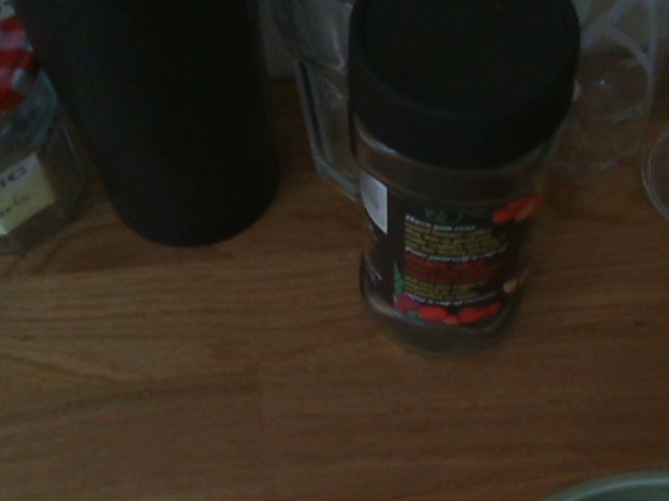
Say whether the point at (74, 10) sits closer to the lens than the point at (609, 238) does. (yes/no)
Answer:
Yes.
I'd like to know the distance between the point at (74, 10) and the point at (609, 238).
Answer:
Approximately 23.2 centimetres.
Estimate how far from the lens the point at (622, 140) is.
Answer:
Approximately 43.9 centimetres.
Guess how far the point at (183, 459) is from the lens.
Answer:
Approximately 41.1 centimetres.
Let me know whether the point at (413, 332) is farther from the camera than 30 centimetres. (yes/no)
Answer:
Yes.
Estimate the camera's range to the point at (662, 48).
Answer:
Approximately 40.0 centimetres.
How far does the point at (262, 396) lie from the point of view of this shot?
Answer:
Approximately 42.1 centimetres.
